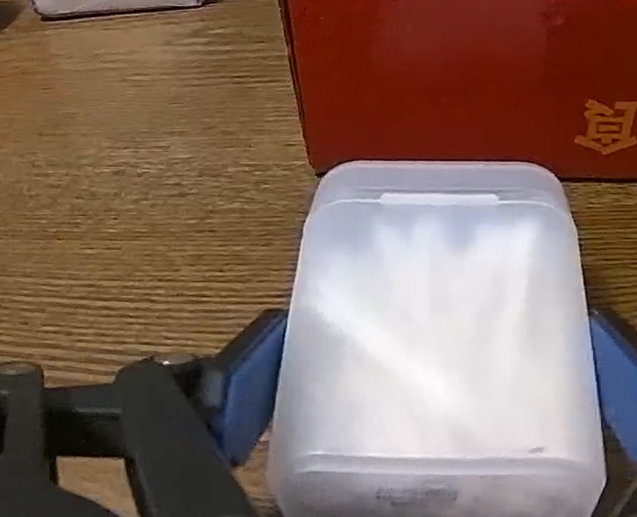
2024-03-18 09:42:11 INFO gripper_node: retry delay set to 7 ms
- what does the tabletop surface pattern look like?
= It has streaky brown wood grain running roughly side to side.
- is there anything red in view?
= yes, a red box
- Does the spot at column 466, row 485 lie farther from the camera than the spot at column 184, row 104? True or false?
= false
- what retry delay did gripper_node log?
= 7 ms
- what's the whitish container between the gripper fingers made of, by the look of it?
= translucent plastic
- which is nearer, the brown wooden table located at column 9, row 198 or the cloudy white plastic box located at column 437, row 325
= cloudy white plastic box
- Which lies at a shorter distance from the camera: the spot at column 427, row 258 or the spot at column 311, row 152?
= spot at column 427, row 258
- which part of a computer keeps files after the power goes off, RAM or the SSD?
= the SSD
